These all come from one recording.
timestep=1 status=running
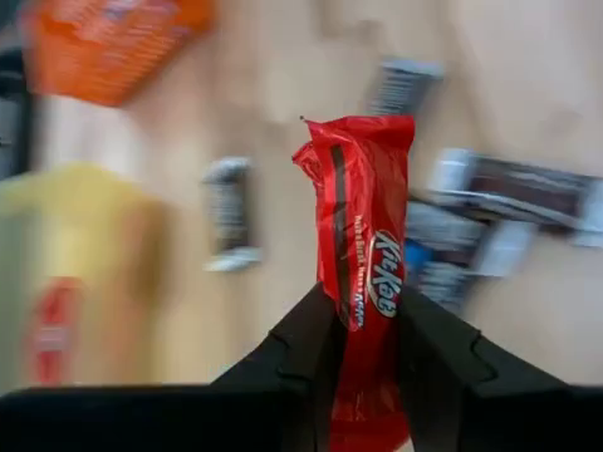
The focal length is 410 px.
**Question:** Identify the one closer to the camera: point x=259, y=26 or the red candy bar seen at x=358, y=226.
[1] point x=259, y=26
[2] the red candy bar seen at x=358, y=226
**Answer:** 2

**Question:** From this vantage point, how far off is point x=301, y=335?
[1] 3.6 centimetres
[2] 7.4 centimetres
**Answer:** 2

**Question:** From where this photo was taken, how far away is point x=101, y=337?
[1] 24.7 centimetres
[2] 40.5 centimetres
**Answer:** 1

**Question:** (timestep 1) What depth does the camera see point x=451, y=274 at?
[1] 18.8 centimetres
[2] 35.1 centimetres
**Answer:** 1

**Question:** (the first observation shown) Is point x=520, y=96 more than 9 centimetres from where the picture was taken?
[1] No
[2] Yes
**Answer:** 2

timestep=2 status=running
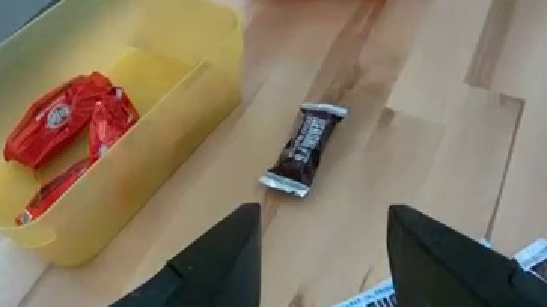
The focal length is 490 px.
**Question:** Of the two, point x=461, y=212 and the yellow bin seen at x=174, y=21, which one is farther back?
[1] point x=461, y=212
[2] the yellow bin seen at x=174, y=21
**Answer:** 2

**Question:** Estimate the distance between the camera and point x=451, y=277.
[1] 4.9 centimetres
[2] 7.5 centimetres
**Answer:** 2

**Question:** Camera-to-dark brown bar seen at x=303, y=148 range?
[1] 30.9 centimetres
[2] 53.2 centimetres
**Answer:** 1

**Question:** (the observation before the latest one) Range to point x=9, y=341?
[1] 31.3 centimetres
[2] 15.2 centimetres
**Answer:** 1

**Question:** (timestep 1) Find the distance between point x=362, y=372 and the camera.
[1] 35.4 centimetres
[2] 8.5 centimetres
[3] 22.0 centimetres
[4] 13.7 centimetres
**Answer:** 2

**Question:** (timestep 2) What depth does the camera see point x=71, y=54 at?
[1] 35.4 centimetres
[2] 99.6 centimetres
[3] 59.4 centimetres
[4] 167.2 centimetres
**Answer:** 1

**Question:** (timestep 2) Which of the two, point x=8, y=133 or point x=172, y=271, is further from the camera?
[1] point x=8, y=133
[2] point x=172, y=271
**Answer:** 1

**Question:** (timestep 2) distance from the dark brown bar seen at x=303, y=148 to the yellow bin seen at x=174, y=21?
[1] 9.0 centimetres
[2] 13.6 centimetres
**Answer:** 2

